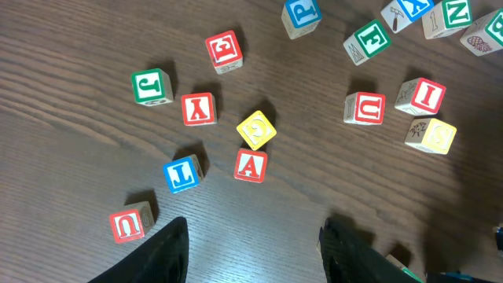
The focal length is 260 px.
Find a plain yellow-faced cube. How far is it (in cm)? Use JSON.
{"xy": [255, 129], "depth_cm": 25.6}
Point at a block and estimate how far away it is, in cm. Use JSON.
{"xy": [152, 90], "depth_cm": 25.2}
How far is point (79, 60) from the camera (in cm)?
27.9
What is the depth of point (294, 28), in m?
0.255
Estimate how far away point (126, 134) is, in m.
0.283
